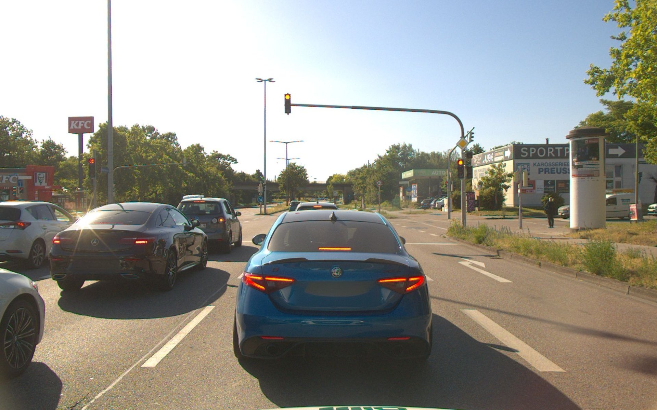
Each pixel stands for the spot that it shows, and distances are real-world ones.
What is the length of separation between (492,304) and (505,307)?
0.25 meters

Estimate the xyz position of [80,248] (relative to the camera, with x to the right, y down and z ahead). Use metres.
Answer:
(-3.89, 0.68, 8.46)

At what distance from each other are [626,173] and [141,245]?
57.5m

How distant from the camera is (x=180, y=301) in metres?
8.44

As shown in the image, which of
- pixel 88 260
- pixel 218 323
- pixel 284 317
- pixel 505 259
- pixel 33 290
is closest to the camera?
pixel 284 317

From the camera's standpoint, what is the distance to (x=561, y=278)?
1159cm

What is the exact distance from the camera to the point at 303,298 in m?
4.56

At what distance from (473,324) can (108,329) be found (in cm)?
445

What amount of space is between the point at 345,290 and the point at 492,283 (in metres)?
6.82

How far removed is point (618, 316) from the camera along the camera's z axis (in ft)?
25.4

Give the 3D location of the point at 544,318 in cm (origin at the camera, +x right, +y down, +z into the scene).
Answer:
(287, 152, 752)

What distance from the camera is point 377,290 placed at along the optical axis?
4634 millimetres

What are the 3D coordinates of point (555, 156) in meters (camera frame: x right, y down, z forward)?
(22.29, -4.31, 55.56)

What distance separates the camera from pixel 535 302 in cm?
874

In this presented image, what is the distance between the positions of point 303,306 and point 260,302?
0.36m

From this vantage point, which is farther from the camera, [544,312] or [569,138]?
[569,138]

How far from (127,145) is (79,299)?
67.6 m

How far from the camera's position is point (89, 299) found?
8726 mm

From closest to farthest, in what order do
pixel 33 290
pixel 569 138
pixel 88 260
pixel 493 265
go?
pixel 33 290
pixel 88 260
pixel 493 265
pixel 569 138

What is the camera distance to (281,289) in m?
4.54

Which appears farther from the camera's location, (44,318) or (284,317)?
(44,318)

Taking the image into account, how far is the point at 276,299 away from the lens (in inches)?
180

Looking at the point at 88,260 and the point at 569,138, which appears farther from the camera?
the point at 569,138
